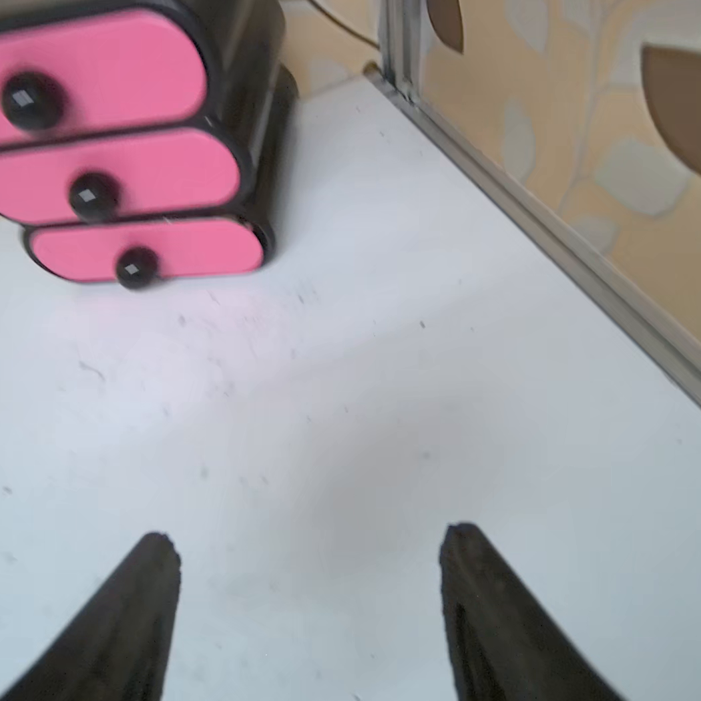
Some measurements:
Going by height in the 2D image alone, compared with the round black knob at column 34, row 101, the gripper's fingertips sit lower.
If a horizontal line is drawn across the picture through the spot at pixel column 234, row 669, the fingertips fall above it.
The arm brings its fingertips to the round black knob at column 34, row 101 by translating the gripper 135 millimetres left, 72 millimetres up and 181 millimetres forward.
